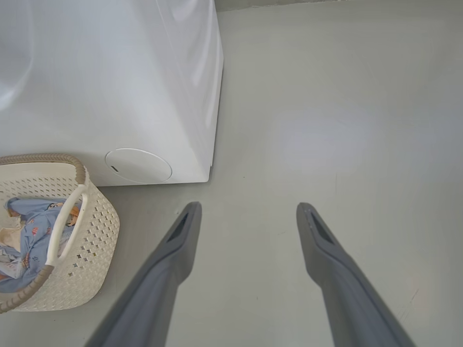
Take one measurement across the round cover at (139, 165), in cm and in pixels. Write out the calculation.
Real span ≈ 10.2 cm
Endpoints: (106, 156), (170, 175)
Apparent span = √((170 − 106)² + (175 − 156)²) = 67 px
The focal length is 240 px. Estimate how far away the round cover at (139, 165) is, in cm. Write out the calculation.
Distance = focal length × real span ÷ apparent span = 240 × 10.2 ÷ 67 = 36.5 cm
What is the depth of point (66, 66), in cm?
23.9
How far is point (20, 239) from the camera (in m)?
0.392
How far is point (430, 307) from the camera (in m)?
0.306
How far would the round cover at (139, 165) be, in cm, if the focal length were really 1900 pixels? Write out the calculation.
Distance = focal length × real span ÷ apparent span = 1900 × 10.2 ÷ 67 = 289.3 cm
